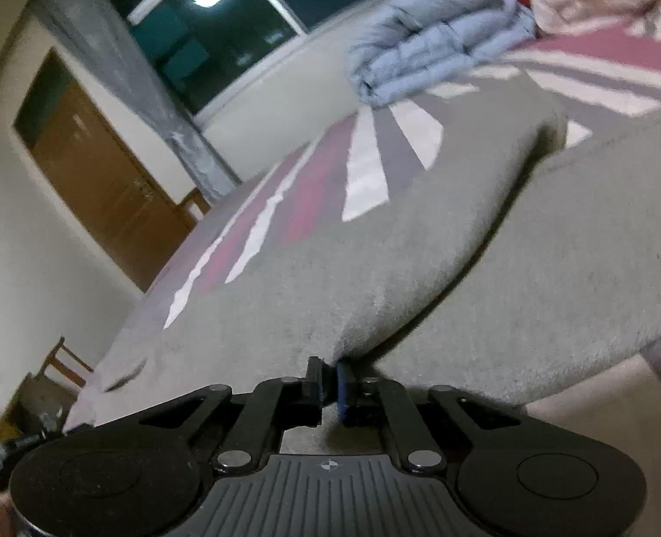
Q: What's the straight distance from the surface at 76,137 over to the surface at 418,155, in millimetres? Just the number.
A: 2323
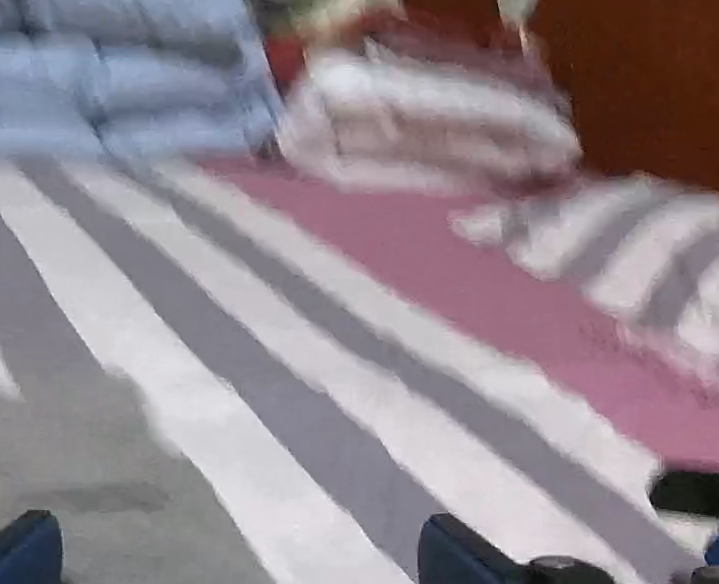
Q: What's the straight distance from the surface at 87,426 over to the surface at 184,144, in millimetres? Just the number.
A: 647
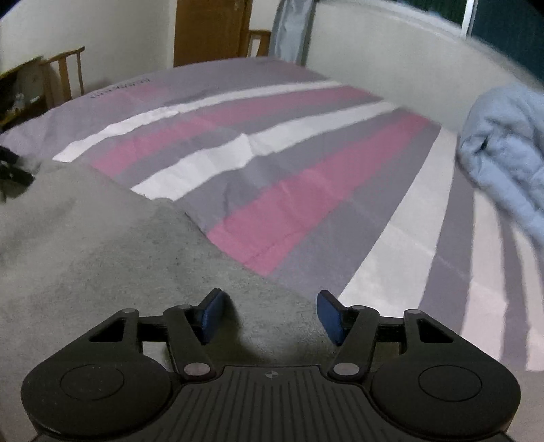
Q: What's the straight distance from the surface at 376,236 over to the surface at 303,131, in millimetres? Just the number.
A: 210
